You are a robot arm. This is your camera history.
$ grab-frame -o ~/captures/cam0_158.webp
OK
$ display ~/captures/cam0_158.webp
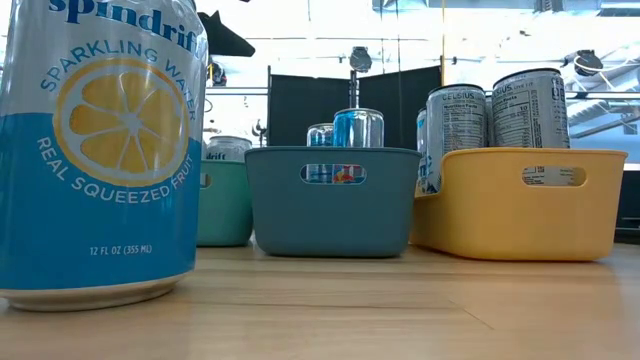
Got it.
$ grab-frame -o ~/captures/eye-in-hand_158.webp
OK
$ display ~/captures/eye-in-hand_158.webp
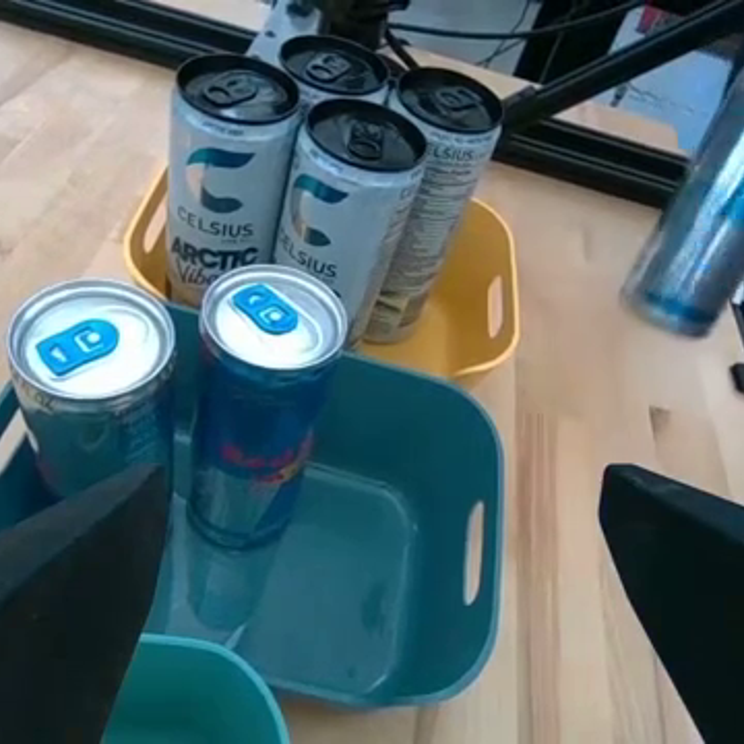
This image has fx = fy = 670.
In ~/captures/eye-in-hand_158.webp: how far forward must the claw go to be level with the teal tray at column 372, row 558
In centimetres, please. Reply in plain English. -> Around 19 centimetres to go.
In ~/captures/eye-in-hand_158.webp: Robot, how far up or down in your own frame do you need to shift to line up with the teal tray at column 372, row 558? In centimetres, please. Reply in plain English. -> 14 centimetres down.
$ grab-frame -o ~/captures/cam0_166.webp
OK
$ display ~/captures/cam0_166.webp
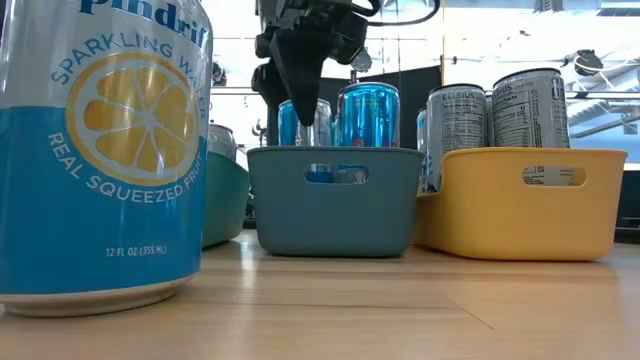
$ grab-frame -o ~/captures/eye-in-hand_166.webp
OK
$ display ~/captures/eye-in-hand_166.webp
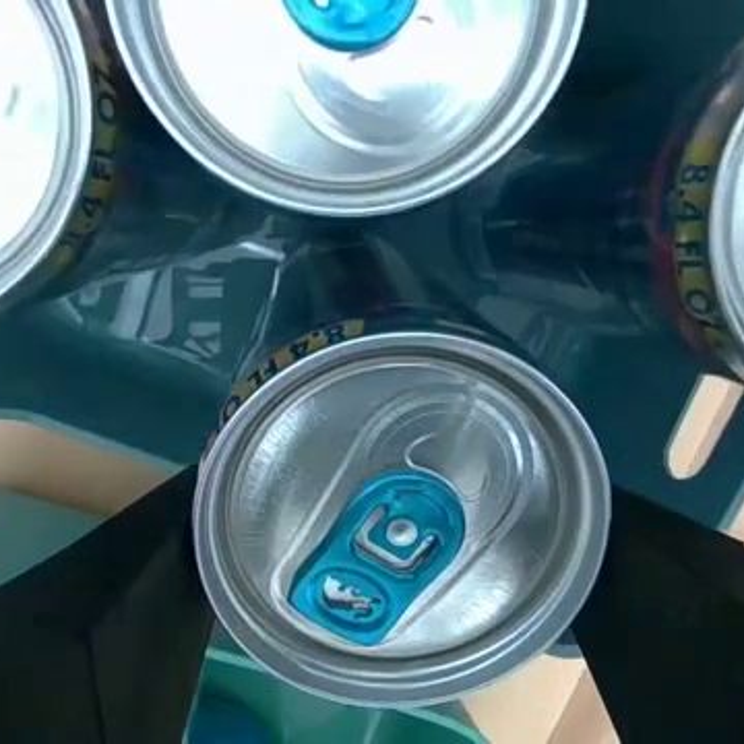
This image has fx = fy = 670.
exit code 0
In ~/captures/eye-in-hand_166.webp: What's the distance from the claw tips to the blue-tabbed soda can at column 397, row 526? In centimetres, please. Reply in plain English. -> Distance is 3 centimetres.
